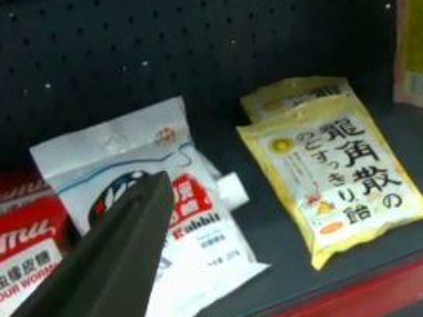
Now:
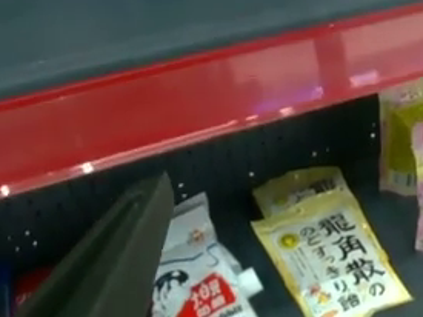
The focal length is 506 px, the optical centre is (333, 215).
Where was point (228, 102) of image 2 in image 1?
out of view
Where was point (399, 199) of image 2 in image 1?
[417, 111]
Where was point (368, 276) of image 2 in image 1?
[381, 185]
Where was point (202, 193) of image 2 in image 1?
[177, 97]
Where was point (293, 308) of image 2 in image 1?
[285, 222]
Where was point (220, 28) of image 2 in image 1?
out of view
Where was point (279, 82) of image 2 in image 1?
out of view
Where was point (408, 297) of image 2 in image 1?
out of view
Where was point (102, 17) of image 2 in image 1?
out of view
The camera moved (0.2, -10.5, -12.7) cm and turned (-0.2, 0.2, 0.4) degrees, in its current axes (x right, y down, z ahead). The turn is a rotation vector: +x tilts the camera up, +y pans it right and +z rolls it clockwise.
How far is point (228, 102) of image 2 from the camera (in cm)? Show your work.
Same point in image 1: out of view, so can't triangulate
Depth by eye: about 24.8 cm
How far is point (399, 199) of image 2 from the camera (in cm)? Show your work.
Same point in image 1: (417, 111)
Lens distortion: small
With the camera's turn undone = (417, 111) rotated by (0.2, -0.2, -0.4) degrees = (415, 109)
Parallax in y = 109 - 199 = -90 px
Pixels from centre = 109 - 215 = -106 px
Depth = (focal length * move down - pixels from centre * move ahead) / parallax = (506 * (-10.5) - (-106) * (-12.7)) / (-90) = (-5313 - 1346.2) / (-90) = -6659.2 / (-90) = 74.0 cm
